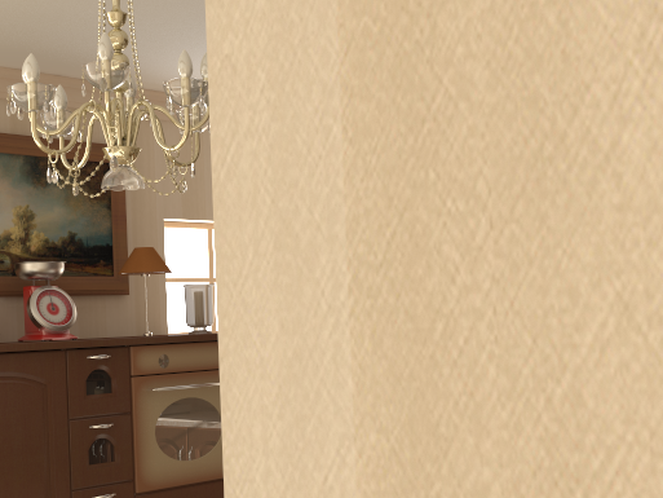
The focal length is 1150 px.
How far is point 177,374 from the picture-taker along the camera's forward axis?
485 cm

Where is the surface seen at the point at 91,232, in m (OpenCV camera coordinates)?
(-1.07, -0.07, 5.15)

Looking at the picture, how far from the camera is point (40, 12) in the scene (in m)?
4.05

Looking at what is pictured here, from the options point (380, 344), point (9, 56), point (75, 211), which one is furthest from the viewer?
point (75, 211)

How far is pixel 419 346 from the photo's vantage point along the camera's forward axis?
0.28 meters

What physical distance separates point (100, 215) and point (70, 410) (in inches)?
42.3

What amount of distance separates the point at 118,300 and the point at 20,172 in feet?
2.45

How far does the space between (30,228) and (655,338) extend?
487 centimetres

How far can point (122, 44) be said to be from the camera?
2669 millimetres

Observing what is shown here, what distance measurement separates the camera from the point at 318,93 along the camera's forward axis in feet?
1.01

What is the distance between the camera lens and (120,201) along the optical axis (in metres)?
5.26

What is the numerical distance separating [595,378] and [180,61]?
2336 millimetres

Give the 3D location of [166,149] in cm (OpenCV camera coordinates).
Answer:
(-37, -22, 255)

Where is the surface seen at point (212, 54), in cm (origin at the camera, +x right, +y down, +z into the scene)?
(-3, -6, 34)

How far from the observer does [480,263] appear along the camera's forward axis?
27 centimetres

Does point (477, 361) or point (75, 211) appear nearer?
point (477, 361)

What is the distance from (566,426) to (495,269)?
4 cm

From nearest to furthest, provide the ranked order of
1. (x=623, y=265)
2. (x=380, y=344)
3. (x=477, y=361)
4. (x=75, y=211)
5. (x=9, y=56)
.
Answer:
1. (x=623, y=265)
2. (x=477, y=361)
3. (x=380, y=344)
4. (x=9, y=56)
5. (x=75, y=211)

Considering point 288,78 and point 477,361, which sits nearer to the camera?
point 477,361

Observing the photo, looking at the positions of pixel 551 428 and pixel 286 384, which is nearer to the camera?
pixel 551 428

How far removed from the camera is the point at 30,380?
4.34 meters

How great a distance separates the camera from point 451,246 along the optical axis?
10.9 inches

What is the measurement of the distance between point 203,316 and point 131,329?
44cm
